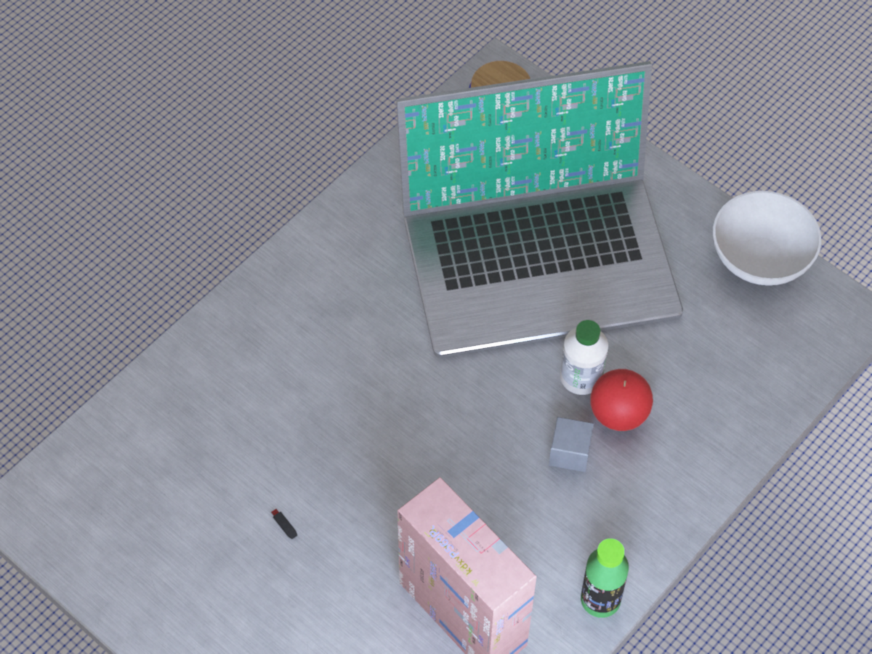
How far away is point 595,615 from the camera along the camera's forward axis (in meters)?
2.159

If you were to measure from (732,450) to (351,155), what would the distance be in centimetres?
157.3

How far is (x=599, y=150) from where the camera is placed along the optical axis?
7.951ft

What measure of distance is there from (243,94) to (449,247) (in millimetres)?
1441

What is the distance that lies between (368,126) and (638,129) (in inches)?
53.89

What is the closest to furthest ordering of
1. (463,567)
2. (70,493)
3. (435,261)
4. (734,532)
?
(463,567) → (70,493) → (435,261) → (734,532)

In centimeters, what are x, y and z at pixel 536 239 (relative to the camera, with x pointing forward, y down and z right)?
(242.7, -11.6, 13.4)

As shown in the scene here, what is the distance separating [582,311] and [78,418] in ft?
2.155

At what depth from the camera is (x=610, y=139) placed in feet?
7.912

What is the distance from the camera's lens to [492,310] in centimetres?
236.9

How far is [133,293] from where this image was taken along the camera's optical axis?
349.8 cm

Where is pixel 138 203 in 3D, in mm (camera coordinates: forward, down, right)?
(3607, -244, -587)

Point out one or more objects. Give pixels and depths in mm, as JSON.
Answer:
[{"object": "plug", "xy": [284, 524], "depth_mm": 2216}]

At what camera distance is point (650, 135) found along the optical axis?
3701 mm

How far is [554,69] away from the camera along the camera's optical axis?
3.788 metres

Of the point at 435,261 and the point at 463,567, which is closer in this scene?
the point at 463,567

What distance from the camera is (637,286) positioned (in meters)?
2.390

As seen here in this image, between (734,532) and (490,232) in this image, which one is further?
(734,532)
